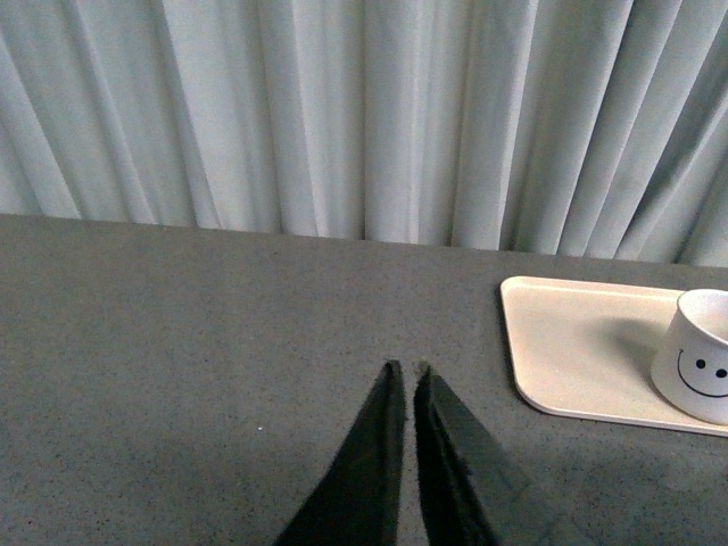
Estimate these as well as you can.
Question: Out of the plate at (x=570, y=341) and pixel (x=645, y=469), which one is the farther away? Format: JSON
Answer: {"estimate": "plate at (x=570, y=341)"}

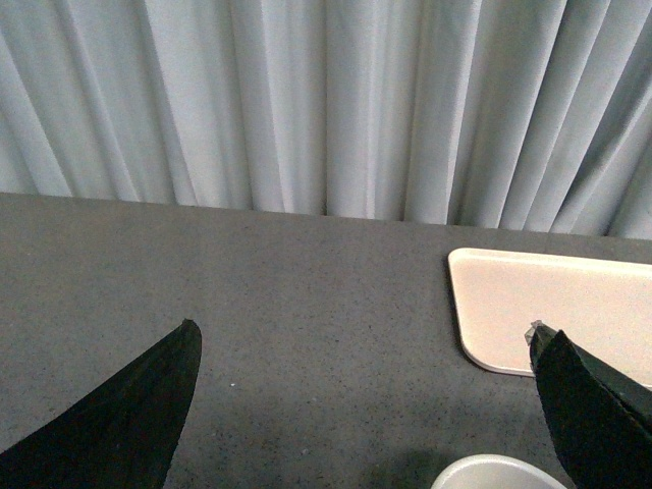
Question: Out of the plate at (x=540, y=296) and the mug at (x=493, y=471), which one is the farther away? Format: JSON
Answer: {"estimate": "plate"}

